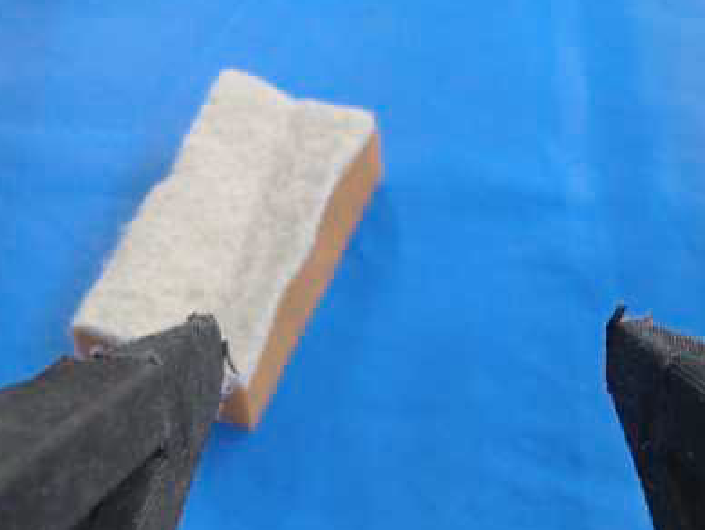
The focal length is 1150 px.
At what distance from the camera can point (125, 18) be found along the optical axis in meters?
0.421

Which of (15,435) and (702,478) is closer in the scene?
(15,435)

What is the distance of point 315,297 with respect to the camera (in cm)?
35.1

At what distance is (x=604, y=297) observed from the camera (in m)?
0.357

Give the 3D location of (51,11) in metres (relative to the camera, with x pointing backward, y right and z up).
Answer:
(-0.422, -0.108, 0.091)

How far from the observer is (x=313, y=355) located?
34.4 cm

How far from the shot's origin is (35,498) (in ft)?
0.343

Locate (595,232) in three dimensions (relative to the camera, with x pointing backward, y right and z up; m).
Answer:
(-0.371, 0.079, 0.011)

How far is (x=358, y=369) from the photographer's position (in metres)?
0.341

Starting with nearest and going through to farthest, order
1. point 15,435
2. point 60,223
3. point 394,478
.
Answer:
point 15,435 < point 394,478 < point 60,223

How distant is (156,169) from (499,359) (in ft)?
0.427

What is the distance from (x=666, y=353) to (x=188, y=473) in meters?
0.064

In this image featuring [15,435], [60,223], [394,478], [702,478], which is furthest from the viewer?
[60,223]

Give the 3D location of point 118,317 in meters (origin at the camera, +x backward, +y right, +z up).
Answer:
(-0.315, -0.063, -0.014)

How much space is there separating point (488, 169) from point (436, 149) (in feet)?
0.063

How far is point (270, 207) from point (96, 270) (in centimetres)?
6.1

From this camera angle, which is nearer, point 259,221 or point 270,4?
point 259,221

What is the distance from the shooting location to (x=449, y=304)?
0.354 metres

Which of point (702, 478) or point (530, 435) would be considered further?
point (530, 435)

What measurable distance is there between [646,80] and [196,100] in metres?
0.160

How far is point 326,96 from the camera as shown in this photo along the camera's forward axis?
15.86 inches

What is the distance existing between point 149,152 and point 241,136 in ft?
0.155

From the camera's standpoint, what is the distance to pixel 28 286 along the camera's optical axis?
1.168 ft
